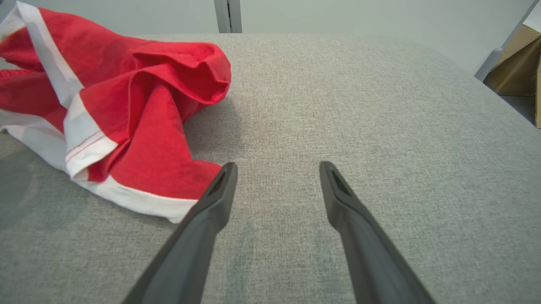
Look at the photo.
Point (275, 271) sits 113 millimetres from the camera.
Measured point to point, point (145, 13) and point (373, 84) are 587 millimetres apart.
Between point (145, 13) and point (381, 206), the one that lies farther from the camera is point (145, 13).
The distance between the lens and point (125, 266) is 112 millimetres.
